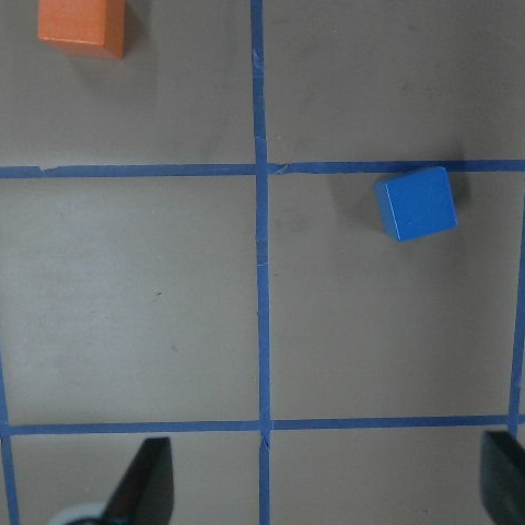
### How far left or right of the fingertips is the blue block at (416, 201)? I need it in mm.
It's 90 mm right.

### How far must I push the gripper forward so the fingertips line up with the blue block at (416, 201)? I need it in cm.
It's 25.1 cm.

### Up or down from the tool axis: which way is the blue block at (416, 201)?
You'd move up.

